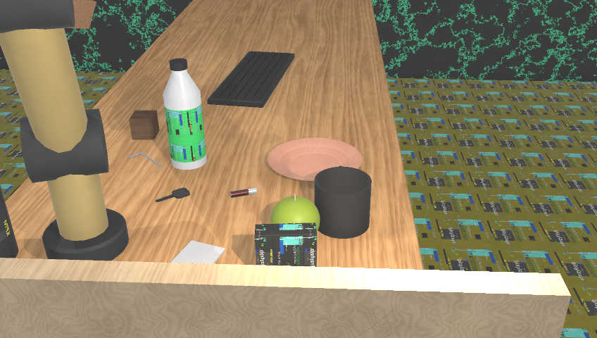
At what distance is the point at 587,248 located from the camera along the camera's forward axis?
238.7cm

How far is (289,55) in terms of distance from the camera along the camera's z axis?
1.627 metres

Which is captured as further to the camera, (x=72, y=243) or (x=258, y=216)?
(x=258, y=216)

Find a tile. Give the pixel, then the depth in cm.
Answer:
(199, 253), 86.6 cm

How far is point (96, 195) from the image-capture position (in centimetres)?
83.1

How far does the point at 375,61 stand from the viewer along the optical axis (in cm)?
162.0

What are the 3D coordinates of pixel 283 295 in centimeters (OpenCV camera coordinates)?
(-0.9, 7.5, 35.6)

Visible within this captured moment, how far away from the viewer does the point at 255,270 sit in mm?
367

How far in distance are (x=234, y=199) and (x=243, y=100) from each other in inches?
15.92

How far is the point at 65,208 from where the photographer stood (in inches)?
32.17

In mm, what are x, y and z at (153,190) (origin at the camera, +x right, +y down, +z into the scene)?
(-248, 37, 1032)

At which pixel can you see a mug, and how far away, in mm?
(343, 208), 874 mm

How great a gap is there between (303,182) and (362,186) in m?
0.148

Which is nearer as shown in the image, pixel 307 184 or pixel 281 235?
pixel 281 235

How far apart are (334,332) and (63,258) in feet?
1.893

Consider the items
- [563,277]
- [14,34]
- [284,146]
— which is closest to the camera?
[14,34]

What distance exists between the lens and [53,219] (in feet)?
3.136

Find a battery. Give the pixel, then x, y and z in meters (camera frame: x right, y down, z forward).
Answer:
[243, 192], at (-0.092, 0.039, 1.006)

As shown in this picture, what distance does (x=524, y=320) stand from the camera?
1.161 ft

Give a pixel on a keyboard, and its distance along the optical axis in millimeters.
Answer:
(252, 79), 1457 millimeters

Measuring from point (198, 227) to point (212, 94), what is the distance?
0.525 metres
